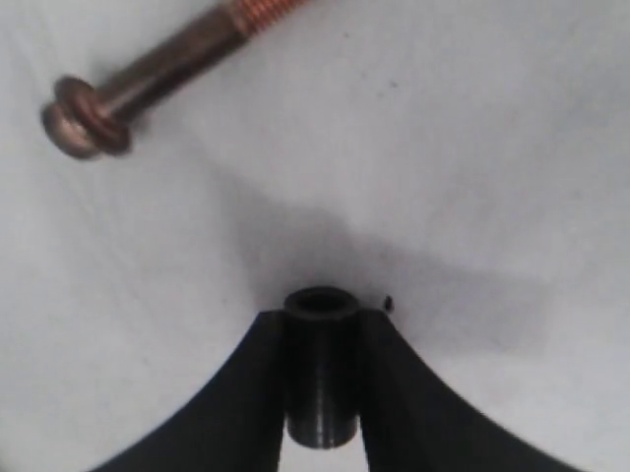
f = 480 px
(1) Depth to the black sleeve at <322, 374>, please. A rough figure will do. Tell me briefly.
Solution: Roughly 0.11 m from the viewpoint.
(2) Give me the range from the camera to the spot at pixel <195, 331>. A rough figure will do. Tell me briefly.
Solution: 0.14 m.
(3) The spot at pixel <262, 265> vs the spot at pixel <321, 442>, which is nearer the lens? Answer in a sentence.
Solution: The spot at pixel <321, 442> sits closer.
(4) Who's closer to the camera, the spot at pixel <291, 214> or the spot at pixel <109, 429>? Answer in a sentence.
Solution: That would be the spot at pixel <291, 214>.
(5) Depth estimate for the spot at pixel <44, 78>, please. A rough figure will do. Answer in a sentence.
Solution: It's roughly 0.12 m from the lens.
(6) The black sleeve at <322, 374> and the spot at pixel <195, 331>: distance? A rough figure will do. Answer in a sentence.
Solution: I'd say 0.05 m.
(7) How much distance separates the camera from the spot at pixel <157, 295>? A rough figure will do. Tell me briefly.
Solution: 0.13 m, roughly.
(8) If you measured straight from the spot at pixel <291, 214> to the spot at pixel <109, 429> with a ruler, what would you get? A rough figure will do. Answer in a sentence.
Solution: It comes to 0.09 m.
